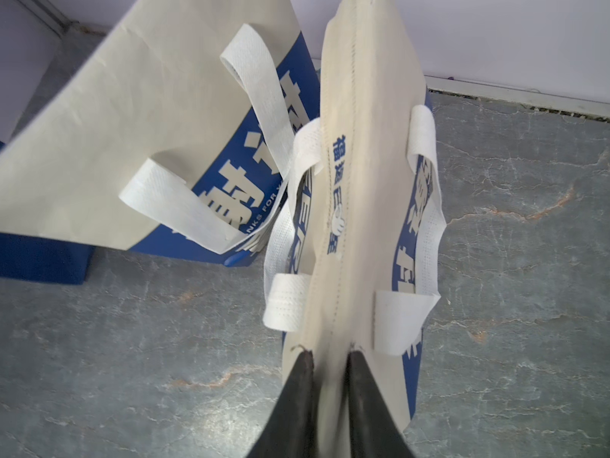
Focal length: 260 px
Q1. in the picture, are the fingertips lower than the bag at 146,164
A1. Yes.

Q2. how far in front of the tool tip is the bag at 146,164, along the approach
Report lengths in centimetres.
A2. In the pointing direction, the distance still to close between the jaws and the bag at 146,164 is 7.1cm.

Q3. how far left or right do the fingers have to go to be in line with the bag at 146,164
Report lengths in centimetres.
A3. Lining my fingers up with the bag at 146,164 takes a sideways move of 9.8cm to the left.

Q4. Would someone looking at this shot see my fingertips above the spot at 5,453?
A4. Yes.

